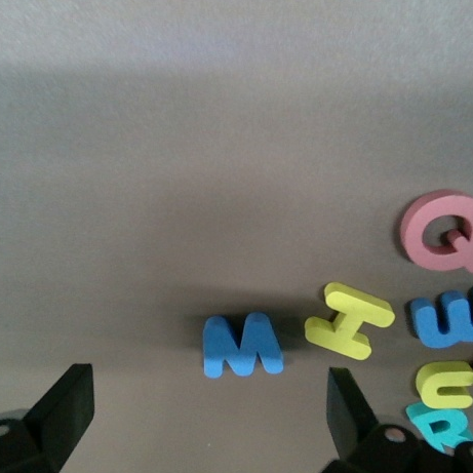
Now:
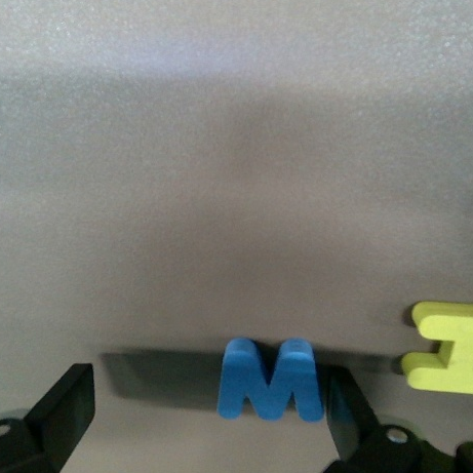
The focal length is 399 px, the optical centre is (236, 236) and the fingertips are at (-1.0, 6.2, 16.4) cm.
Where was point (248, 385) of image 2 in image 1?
[224, 349]
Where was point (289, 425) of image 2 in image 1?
[257, 377]
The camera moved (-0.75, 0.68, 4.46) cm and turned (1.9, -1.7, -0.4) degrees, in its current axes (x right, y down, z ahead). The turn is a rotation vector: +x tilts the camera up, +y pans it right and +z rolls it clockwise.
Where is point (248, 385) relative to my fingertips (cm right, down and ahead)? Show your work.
Match in image 1: (224, 349)
Lens distortion: small
Without the rotation = (224, 349) rotated by (-1.9, 1.7, 0.4) degrees = (235, 363)
Shift in y = 363 − 385 = -22 px
Pixels from centre = 363 − 236 = 127 px
Depth = (focal length × move down − pixels from centre × move ahead) ÷ shift = (399 × 0.68 − 127 × 4.46) ÷ (-22) = (271.32 − 566.42) ÷ (-22) = -295.1 ÷ (-22) = 13.4 cm
Right of the camera = (x − centre x) × depth ÷ focal length = (248 − 236) × 13.4 ÷ 399 = 0.4 cm
Down from the camera = (y − centre y) × depth ÷ focal length = (385 − 236) × 13.4 ÷ 399 = 5.0 cm
From the fingertips = (right, down, depth) − fingertips = (0.4, 5.0, 13.4) − (-1.0, 6.2, 16.4) = (1.4, -1.2, -3.0) cm
Would closing now pinch that exact spot? maybe
